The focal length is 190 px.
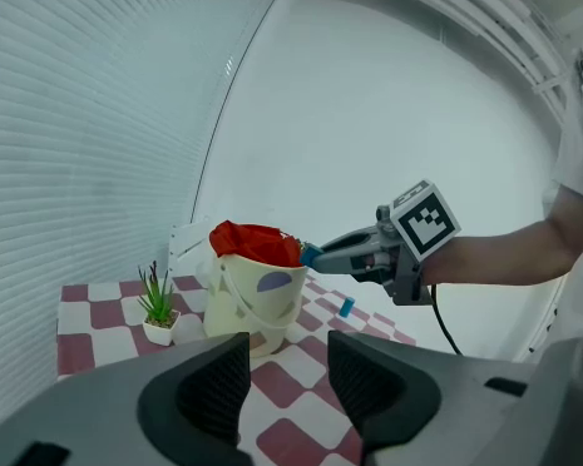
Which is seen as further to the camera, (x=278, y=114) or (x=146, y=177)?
(x=278, y=114)

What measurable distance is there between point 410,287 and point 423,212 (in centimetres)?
10.9

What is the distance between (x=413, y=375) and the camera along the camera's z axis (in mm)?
45

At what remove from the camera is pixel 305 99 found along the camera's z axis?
94.3 centimetres

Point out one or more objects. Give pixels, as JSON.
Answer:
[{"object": "red liner", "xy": [253, 244]}]

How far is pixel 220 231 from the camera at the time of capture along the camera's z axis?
1.057 feet

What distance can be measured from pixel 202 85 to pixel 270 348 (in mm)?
872

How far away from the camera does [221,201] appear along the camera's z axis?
108.8 cm

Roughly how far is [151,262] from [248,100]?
3.286 ft

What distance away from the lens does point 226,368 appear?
6.9 cm

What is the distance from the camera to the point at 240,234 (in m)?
0.38

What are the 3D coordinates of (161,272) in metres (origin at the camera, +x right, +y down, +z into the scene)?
(-0.545, 0.160, 0.686)

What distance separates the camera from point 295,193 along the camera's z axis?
3.420 feet

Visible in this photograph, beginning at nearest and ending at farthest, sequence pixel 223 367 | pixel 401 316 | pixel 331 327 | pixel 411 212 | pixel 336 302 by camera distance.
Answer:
pixel 223 367 → pixel 411 212 → pixel 331 327 → pixel 336 302 → pixel 401 316

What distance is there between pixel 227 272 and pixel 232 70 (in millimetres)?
921

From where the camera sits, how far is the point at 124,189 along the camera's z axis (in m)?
0.42

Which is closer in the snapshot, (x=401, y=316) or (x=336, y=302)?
(x=336, y=302)

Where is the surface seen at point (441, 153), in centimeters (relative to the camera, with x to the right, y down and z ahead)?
(89.6, -48.7, 91.5)
